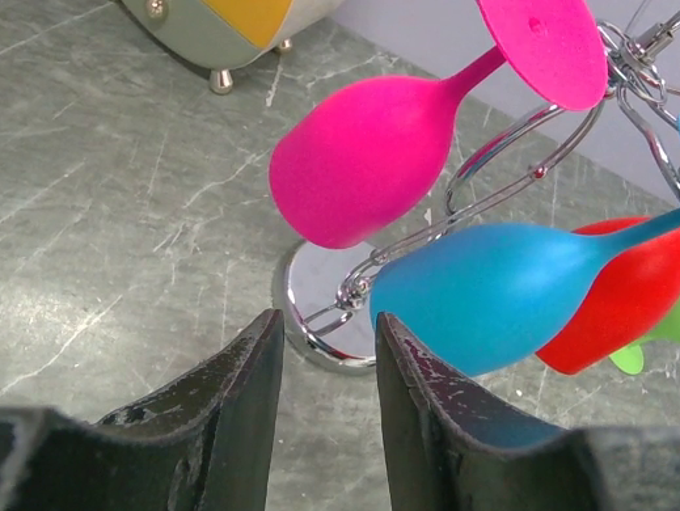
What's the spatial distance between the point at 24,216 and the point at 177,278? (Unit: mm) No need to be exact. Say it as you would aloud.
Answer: one hundred twenty-seven millimetres
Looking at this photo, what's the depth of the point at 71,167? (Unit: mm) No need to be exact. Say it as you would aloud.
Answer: four hundred thirty-eight millimetres
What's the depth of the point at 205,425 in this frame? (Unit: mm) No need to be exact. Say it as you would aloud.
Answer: seventy millimetres
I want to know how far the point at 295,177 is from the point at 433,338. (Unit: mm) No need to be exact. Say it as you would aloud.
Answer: one hundred sixteen millimetres
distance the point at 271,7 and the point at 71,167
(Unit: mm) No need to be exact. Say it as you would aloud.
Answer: two hundred twenty-four millimetres
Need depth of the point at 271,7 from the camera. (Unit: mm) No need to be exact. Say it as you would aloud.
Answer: four hundred fifty millimetres
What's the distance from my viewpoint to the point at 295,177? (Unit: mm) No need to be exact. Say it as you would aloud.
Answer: two hundred eighty-eight millimetres
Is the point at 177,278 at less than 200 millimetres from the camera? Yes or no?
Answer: no
